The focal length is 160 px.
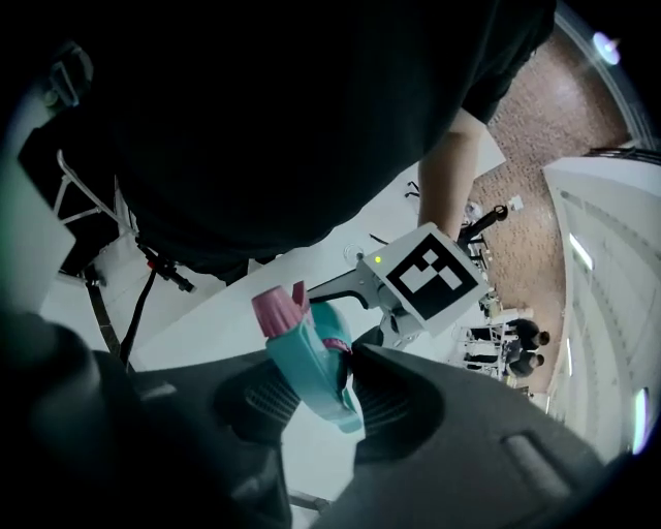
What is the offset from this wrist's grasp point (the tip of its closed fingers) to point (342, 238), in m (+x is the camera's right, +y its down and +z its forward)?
(0.034, -0.126, 0.301)

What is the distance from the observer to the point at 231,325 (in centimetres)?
24.4

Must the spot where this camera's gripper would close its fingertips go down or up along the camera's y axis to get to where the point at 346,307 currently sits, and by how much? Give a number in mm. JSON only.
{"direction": "down", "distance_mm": 44}

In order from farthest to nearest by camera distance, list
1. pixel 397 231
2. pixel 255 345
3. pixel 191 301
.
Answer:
1. pixel 397 231
2. pixel 191 301
3. pixel 255 345

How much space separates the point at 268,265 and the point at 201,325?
170 mm

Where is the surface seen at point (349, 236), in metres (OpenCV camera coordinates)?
(0.048, -0.081, 0.420)

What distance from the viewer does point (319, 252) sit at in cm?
36.7

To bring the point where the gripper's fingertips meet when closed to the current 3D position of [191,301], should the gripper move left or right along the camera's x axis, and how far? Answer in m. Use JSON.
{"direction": "left", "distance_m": 0.956}

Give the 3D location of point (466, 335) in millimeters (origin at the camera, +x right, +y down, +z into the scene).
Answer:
(2296, 1190, 2057)

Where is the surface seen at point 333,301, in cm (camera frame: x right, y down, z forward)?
(0.2, 8.0, 34.5)

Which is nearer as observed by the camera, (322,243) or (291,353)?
(291,353)

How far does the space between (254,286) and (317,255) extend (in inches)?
6.09

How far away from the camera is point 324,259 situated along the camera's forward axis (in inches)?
14.43

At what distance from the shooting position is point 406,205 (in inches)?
79.58

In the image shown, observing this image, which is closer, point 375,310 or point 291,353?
point 291,353

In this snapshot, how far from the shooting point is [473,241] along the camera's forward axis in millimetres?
1644

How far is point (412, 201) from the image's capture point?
2145mm

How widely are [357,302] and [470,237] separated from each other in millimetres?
1922

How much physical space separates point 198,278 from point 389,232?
5.999ft

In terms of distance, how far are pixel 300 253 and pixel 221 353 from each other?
25.3 cm

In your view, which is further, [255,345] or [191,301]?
[191,301]

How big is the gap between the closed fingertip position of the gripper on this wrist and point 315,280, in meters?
0.24

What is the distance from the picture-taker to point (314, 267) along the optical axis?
1.150ft

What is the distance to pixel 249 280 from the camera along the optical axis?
0.28 meters

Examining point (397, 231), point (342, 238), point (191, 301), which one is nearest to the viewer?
point (342, 238)

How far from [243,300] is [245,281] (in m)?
0.04

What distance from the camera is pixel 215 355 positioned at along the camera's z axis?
21.4 cm
